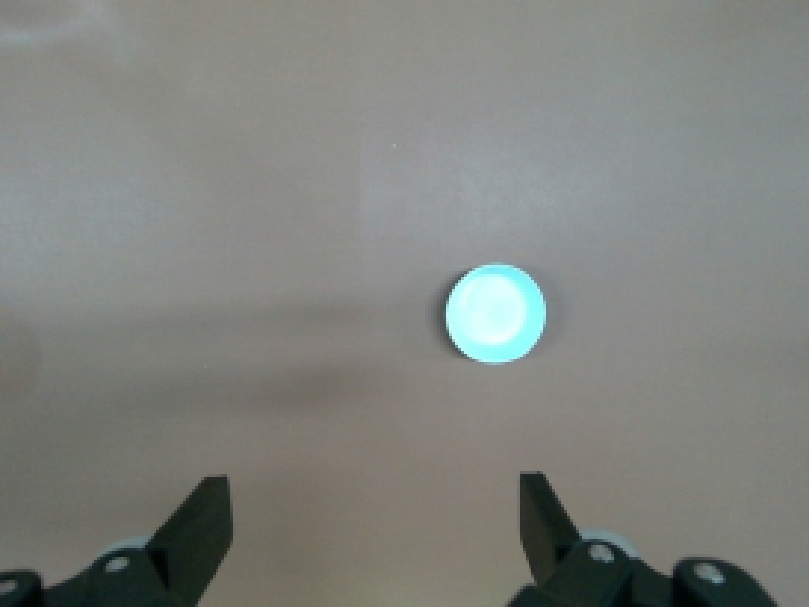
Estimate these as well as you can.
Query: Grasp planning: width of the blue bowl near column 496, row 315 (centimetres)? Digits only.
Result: 12.6
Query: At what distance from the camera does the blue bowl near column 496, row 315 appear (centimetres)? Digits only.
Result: 62.5
